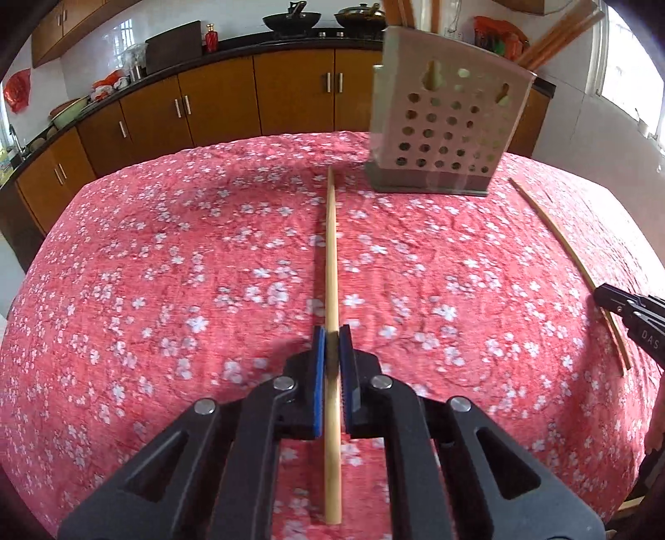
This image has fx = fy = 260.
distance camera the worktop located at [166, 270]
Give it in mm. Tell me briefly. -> The depth of the worktop located at [166, 270] is 159 mm.
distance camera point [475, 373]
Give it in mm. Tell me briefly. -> The depth of point [475, 373] is 118 mm.
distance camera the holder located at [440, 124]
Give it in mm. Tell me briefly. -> The depth of the holder located at [440, 124] is 166 mm.
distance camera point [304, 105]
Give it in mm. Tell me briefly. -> The depth of point [304, 105] is 1085 mm.
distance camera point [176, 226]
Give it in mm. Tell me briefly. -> The depth of point [176, 226] is 190 mm.
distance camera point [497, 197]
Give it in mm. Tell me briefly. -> The depth of point [497, 197] is 228 mm.
